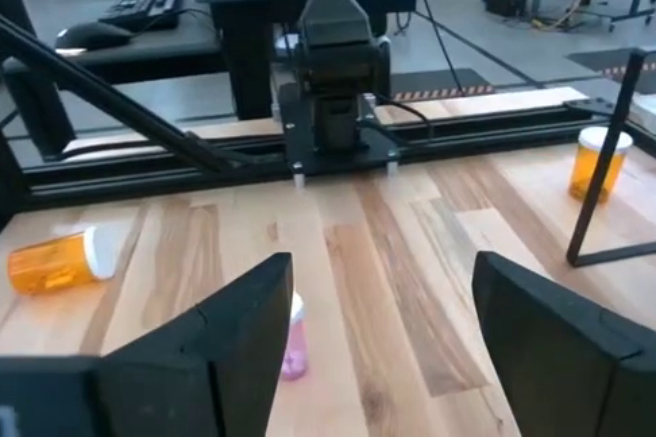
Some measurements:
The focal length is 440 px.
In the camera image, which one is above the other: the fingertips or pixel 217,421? The fingertips.
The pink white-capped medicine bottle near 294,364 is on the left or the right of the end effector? Left.
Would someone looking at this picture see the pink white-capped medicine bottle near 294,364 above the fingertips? No.
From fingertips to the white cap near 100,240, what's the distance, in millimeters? 342 mm.
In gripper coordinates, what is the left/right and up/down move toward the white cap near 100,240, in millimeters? 219 mm left and 110 mm down.
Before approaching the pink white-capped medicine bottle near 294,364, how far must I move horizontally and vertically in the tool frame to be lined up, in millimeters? 43 mm left and 147 mm down.
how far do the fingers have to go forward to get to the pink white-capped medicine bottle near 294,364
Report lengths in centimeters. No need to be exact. 13 cm.
